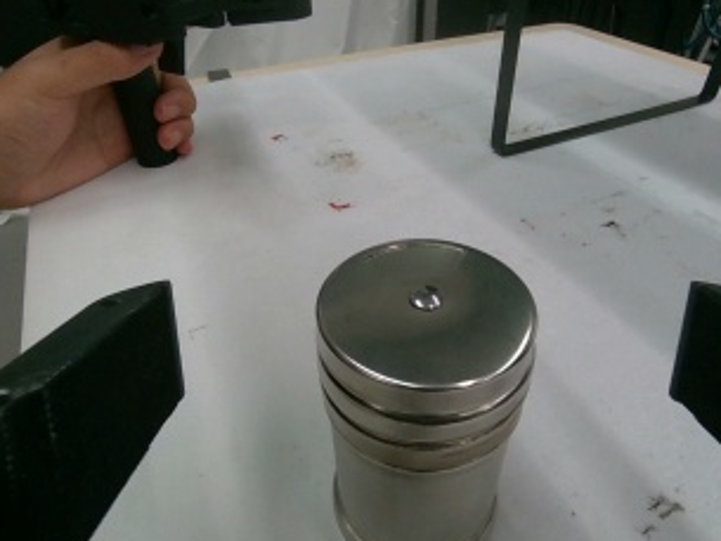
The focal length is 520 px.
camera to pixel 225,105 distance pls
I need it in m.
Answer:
Roughly 0.384 m.
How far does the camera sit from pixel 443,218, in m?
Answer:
Roughly 0.258 m.
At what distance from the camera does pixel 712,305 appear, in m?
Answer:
Roughly 0.083 m.
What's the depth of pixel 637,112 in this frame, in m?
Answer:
Roughly 0.354 m.
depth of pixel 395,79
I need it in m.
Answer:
Roughly 0.423 m.
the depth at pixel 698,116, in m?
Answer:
Roughly 0.349 m.
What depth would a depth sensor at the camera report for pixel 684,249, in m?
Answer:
Roughly 0.231 m.
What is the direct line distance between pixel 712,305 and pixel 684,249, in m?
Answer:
Roughly 0.175 m.
